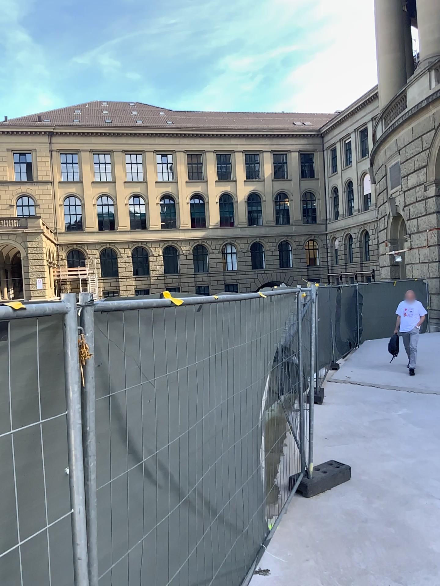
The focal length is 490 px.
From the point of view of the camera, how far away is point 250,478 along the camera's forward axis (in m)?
3.70

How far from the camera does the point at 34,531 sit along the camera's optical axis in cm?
171

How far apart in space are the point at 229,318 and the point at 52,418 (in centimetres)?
151

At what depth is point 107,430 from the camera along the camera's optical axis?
6.58 ft

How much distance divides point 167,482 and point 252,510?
152cm

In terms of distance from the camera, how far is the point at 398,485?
4582 millimetres

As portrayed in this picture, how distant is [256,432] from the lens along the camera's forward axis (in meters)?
4.05

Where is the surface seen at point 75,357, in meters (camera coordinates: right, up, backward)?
(-0.44, -0.22, -1.51)

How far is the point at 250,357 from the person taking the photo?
3.82 metres

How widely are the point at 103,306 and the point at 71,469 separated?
526mm

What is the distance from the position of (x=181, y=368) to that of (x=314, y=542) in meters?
2.19

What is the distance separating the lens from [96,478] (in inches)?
76.7

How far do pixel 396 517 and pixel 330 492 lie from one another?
65 cm

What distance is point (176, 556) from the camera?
8.46ft

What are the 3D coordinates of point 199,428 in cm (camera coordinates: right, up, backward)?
(-12, -88, -304)

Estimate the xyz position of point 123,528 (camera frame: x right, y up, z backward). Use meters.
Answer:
(-0.34, -0.86, -1.73)

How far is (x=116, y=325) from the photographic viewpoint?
1.82 m
